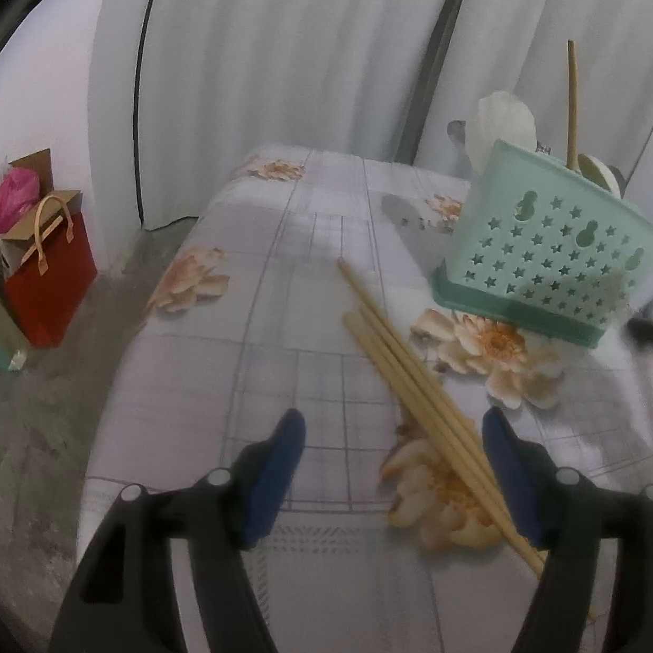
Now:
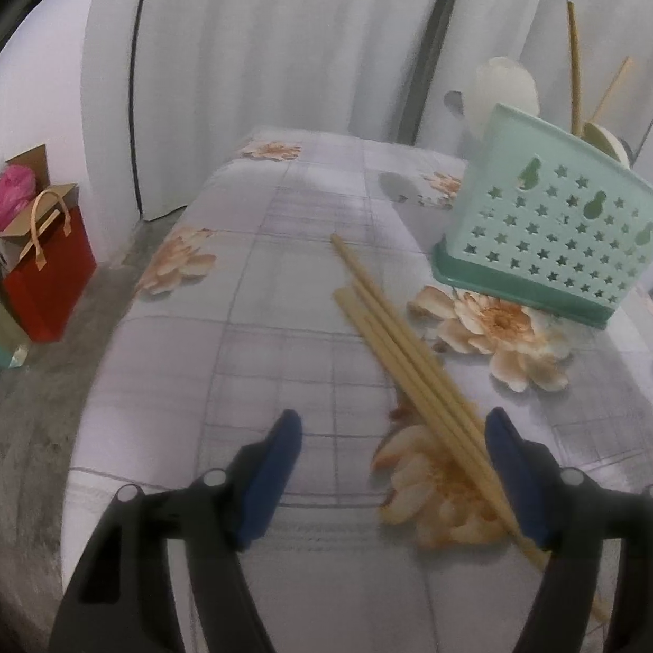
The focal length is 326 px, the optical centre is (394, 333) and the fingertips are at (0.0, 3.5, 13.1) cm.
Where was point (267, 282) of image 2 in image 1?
[279, 304]
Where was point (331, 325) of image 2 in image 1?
[340, 347]
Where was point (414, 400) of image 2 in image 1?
[417, 415]
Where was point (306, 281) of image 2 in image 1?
[316, 304]
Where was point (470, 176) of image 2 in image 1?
[471, 207]
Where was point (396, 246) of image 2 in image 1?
[399, 270]
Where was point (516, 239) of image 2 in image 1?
[513, 266]
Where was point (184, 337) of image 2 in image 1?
[202, 355]
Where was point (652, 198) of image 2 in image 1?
[642, 226]
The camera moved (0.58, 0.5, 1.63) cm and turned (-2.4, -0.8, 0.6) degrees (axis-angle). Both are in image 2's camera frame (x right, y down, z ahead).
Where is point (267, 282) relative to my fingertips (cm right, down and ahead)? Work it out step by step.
Same point in image 1: (279, 304)
Lens distortion: too large to triangulate
Depth ≈ 20.5 cm
Right of the camera ≈ -8.5 cm
Down from the camera ≈ -3.4 cm
From the fingertips = (right, down, depth) − fingertips = (-8.5, -3.4, 20.5) − (0.0, 3.5, 13.1) = (-8.5, -6.9, 7.4) cm
Between the fingers? no
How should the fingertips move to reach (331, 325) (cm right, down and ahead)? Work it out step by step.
Same point in image 1: (340, 347)
Lens distortion: small
Corrected for the turn = (340, 347) rotated by (2.4, 0.8, -0.6) degrees = (345, 334)
Shift in x = 345 − 331 = 14 px
Pixels from centre = 345 − 394 = -49 px
Depth = (focal length × move right − pixels from centre × move ahead) ÷ shift = (326 × 0.58 − (-49) × 1.63) ÷ 14 = (189.08 − (-79.87)) ÷ 14 = 268.95 ÷ 14 = 19.2 cm
Right of the camera = (x − centre x) × depth ÷ focal length = (331 − 394) × 19.2 ÷ 326 = -3.7 cm
Down from the camera = (y − centre y) × depth ÷ focal length = (325 − 333) × 19.2 ÷ 326 = -0.5 cm
From the fingertips = (right, down, depth) − fingertips = (-3.7, -0.5, 19.2) − (0.0, 3.5, 13.1) = (-3.7, -4.0, 6.1) cm
Between the fingers? no
